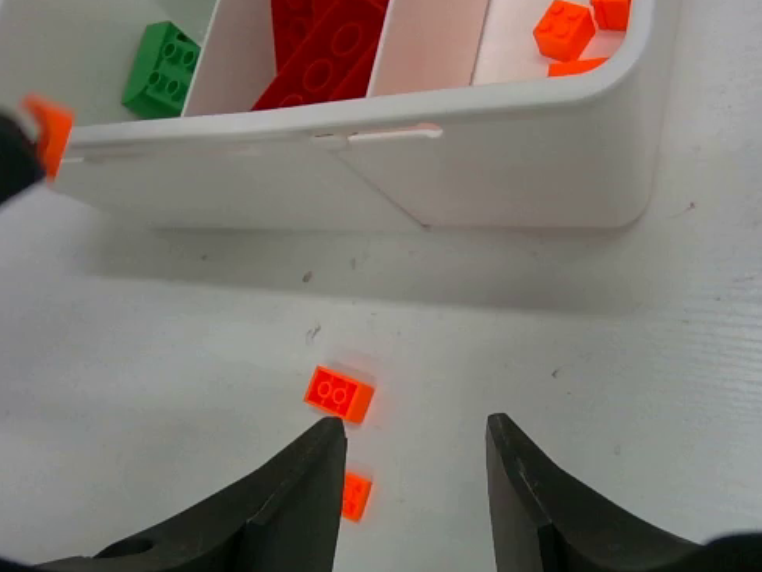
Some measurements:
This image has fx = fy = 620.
Reply with right or left: which side of the small orange plastic brick at (x=563, y=33) is the green lego at (x=164, y=64) on in the image?
Left

Is the small orange plastic brick at (x=563, y=33) less wide than 3 cm?
Yes

